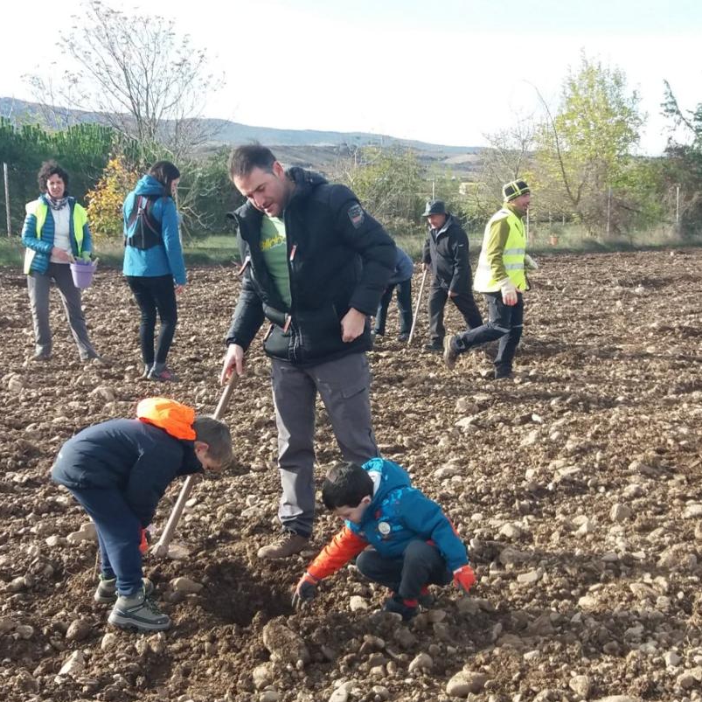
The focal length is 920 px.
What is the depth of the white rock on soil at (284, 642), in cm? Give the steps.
Endpoints: (266, 624), (302, 664)
Real size ~ 22.4 cm
Size in pixels = sqrt((302 - 266)**2 + (664 - 624)**2) = 54 px
Distance from the camera = focal length * real size / size in pixels = 920 * 22.4 / 54 = 381.6 cm
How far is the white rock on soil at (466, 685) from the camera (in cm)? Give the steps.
Endpoints: (446, 684), (485, 684)
Real size ~ 14.8 cm
Size in pixels = 485 - 446 = 39 px
Distance from the camera = focal length * real size / size in pixels = 920 * 14.8 / 39 = 349.1 cm
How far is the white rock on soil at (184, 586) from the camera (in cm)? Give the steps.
Endpoints: (169, 583), (201, 590)
Real size ~ 15.0 cm
Size in pixels = sqrt((201 - 169)**2 + (590 - 583)**2) = 33 px
Distance from the camera = focal length * real size / size in pixels = 920 * 15.0 / 33 = 418.2 cm
